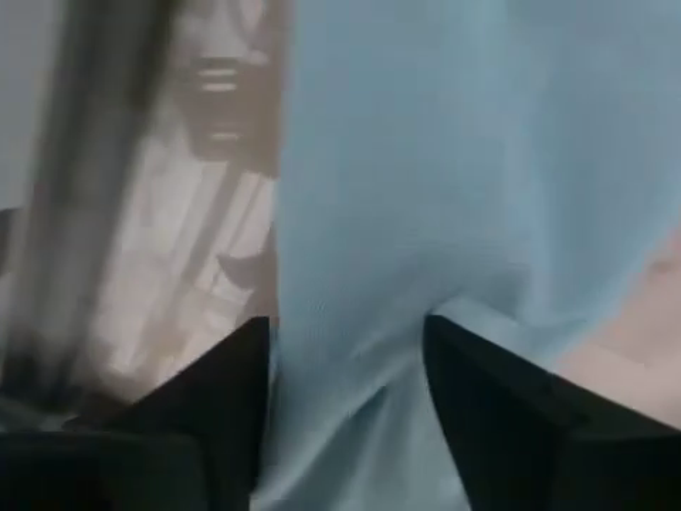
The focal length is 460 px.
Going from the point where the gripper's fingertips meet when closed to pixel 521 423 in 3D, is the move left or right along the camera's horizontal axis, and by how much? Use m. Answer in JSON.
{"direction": "right", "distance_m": 0.024}

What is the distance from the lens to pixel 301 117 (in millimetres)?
122

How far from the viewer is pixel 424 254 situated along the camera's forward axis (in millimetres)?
126

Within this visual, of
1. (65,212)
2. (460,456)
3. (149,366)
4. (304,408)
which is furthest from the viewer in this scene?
(149,366)

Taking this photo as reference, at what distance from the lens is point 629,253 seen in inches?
5.77

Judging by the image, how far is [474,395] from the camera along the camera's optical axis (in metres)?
0.08

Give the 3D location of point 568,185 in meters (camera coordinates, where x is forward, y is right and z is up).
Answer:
(0.132, 0.063, 0.019)

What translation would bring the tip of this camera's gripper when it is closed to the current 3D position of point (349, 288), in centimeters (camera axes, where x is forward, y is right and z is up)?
(1.5, 0.0, 1.1)

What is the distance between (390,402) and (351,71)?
8.8cm

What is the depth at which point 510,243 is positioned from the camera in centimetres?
13.0

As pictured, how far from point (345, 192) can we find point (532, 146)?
0.167 feet

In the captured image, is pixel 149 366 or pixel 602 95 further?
pixel 149 366

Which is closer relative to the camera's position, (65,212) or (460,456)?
(460,456)

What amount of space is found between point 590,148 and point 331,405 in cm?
9.7

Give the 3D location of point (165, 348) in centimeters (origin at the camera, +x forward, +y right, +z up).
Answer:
(17.3, -6.8, -3.6)

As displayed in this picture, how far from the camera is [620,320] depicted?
176mm

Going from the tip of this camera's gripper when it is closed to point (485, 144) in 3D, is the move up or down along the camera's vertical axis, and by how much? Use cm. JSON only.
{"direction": "up", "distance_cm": 4.9}

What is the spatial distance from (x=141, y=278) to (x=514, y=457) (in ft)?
0.43

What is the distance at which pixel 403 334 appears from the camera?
0.12 meters

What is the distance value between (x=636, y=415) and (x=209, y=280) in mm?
130

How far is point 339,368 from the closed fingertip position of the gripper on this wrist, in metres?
0.01

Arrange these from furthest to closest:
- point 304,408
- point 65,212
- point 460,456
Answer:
1. point 65,212
2. point 304,408
3. point 460,456

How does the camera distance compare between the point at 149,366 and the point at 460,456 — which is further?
the point at 149,366

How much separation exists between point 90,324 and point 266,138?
93mm

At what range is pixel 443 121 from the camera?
0.390 ft

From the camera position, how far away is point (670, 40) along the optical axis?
0.386ft

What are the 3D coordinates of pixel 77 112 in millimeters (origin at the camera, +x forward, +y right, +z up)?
(128, -77, 42)
